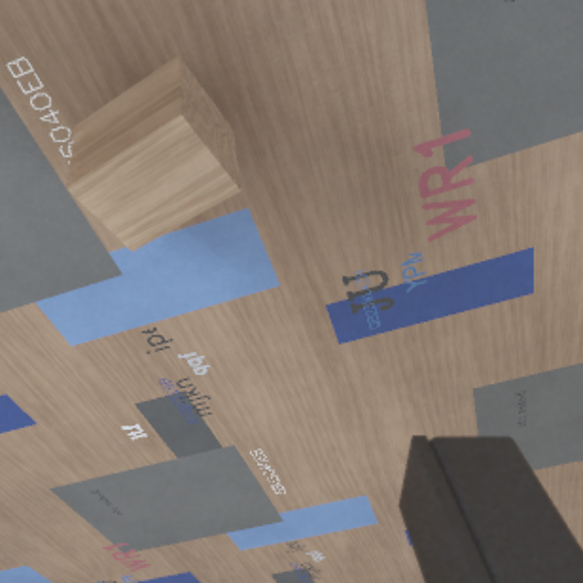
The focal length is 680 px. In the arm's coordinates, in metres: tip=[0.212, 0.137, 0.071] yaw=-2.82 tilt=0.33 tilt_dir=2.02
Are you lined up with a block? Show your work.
Block: pixel (154, 158)
Where the gripper would land: (148, 15)
Gap right in the picture ≈ 0.000 m
Gap up in the picture ≈ -0.026 m
Picture right, in the arm's axes = (cos(yaw), sin(yaw)) = (cos(-2.82), sin(-2.82)) = (-0.949, -0.316)
Picture up, in the arm's axes = (-sin(yaw), cos(yaw)) = (0.316, -0.949)
Move = gap right * picture right + gap up * picture up = 0.000 * (-0.949, -0.316) + (-0.026) * (0.316, -0.949) = (-0.008, 0.025) m
Goal = tip + move = (0.212, 0.137) + (-0.008, 0.025) = (0.204, 0.162) m
Length of the move = sqrt((-0.008)^2 + 0.025^2) = 0.026 m
Lined up (within 0.02 m)? 0.026 >= 0.02, so no
